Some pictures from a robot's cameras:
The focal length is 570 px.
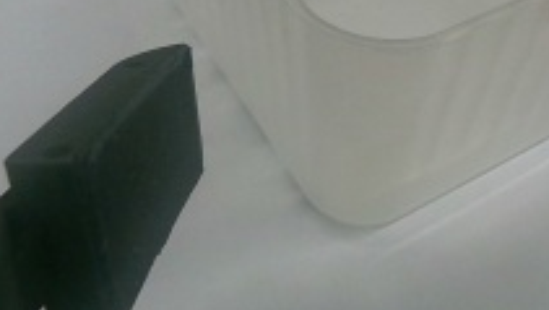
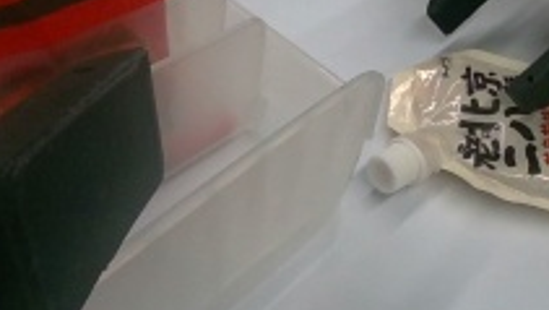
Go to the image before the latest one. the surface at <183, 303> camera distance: 18.3 centimeters
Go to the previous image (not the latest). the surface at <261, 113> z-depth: 20.9 centimeters
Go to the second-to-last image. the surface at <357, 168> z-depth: 16.3 centimeters
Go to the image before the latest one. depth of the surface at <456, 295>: 17.8 centimeters
